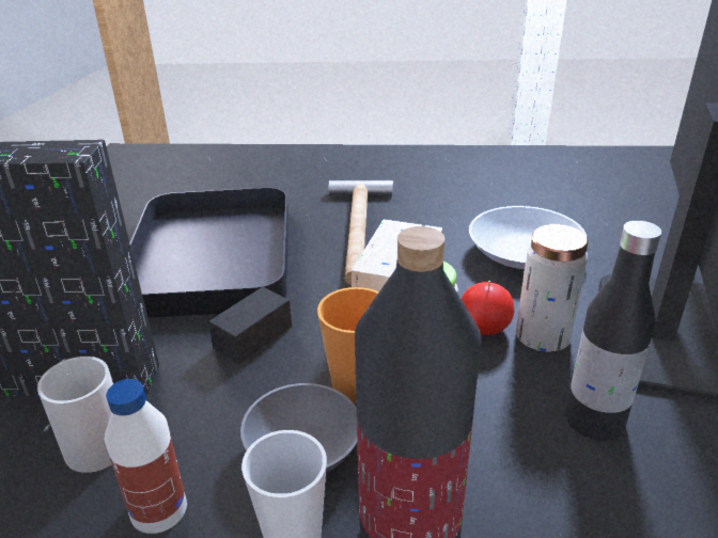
Query: Could you estimate how much farther the spot at column 260, row 205 is from the camera than the bottle located at column 615, row 339? Round it.
Result: By about 51 cm.
Query: Could you estimate how much farther the block located at column 250, row 325 is from the camera than the spot at column 295, row 468? Round it.
Result: By about 21 cm.
Query: Could you estimate how much farther the spot at column 510, row 236 is from the camera than the box located at column 32, row 256? Round it.
Result: By about 38 cm.
Query: Could you estimate how much farther the spot at column 191, row 252 is from the camera than the spot at column 337, row 461? Round it.
Result: By about 38 cm.
Query: Kindly provide the distance between the box located at column 32, row 256 and the bottle located at column 615, row 339. Round it.
Result: Roughly 56 cm in a straight line.
Query: Taking 50 cm as the threshold, is the spot at column 555, row 300 beyond it from the camera?
Result: Yes.
